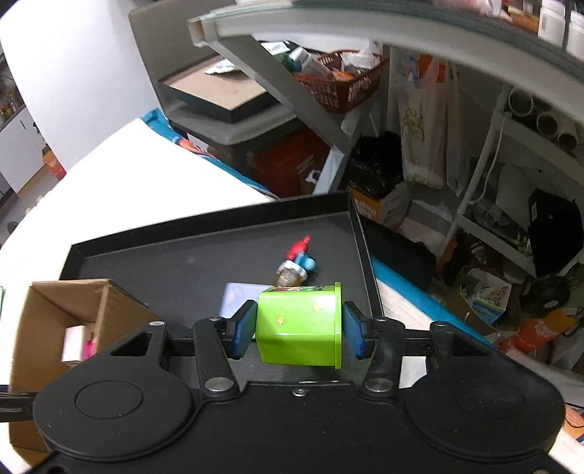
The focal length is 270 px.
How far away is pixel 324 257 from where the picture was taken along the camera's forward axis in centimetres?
26.6

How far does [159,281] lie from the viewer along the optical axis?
0.908 feet

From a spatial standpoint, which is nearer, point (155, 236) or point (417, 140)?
point (155, 236)

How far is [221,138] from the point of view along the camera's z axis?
1.558 ft

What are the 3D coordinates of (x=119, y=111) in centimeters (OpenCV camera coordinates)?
(-102.5, -74.0, 116.8)

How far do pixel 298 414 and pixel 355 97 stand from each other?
20.30 inches

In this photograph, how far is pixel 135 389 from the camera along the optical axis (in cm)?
4.8

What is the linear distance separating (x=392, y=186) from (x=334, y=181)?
0.14 metres

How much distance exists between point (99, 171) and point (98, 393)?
61.4cm

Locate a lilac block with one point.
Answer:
(237, 301)

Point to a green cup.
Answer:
[301,325]

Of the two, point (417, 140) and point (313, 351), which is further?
point (417, 140)

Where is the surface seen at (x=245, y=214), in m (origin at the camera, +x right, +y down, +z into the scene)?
(-0.058, -0.028, 0.286)

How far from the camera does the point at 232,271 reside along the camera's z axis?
0.27m

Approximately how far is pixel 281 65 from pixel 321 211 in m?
0.24

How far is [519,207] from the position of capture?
0.44 m

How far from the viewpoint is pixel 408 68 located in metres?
0.40

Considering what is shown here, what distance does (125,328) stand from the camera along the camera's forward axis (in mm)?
178

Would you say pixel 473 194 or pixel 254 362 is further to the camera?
pixel 473 194
